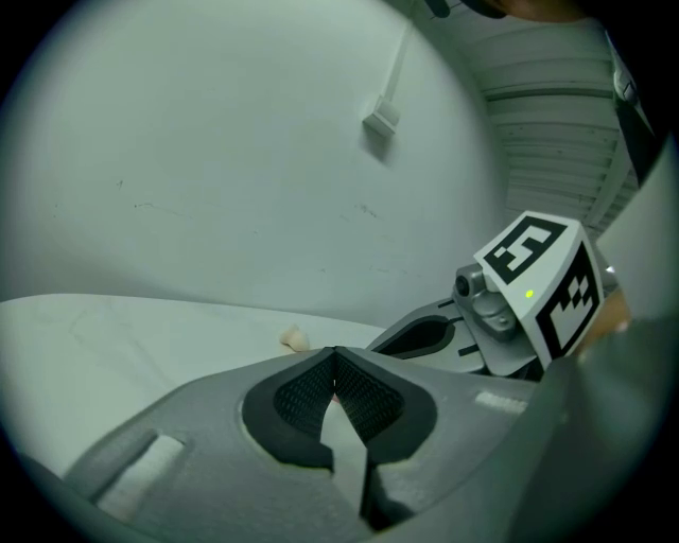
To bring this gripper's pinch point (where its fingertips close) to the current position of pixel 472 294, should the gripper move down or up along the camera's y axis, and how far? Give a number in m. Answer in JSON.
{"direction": "up", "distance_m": 0.035}

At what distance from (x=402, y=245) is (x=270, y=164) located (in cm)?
46.0

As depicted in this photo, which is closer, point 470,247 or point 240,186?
point 240,186

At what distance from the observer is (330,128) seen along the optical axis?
30.4 centimetres

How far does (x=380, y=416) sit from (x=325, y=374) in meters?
0.042

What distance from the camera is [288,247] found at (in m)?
0.352

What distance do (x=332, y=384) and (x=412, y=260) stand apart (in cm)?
57.2

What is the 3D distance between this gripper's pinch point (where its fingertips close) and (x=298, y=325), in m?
0.284

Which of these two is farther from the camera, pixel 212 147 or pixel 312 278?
pixel 312 278

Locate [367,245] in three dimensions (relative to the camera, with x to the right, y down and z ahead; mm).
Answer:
(84, -72, 457)

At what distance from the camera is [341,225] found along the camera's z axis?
0.397 meters

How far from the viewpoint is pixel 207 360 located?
0.180m

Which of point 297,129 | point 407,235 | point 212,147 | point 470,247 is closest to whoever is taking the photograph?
point 212,147

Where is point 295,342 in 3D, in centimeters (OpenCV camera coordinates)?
(-7.8, 13.1, 27.1)

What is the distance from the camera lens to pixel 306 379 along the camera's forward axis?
74 millimetres

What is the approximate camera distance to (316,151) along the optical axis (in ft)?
1.018

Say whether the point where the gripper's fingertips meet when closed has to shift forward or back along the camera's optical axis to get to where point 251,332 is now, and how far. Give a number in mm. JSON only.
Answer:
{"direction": "forward", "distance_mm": 169}

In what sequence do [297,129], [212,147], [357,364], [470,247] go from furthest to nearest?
[470,247] > [297,129] > [212,147] > [357,364]

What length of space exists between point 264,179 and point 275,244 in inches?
5.46

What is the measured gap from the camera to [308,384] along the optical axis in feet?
0.246

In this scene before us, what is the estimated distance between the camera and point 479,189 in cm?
75.8

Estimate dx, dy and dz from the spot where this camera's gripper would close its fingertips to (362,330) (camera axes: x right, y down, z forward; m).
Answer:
(0.060, 0.122, 0.334)

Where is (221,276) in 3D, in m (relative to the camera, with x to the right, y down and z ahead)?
(-0.251, 0.013, 0.298)

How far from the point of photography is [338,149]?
33.0 centimetres

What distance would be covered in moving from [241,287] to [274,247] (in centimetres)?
11.8

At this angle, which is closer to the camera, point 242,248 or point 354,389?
point 354,389

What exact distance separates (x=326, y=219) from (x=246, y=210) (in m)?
0.179
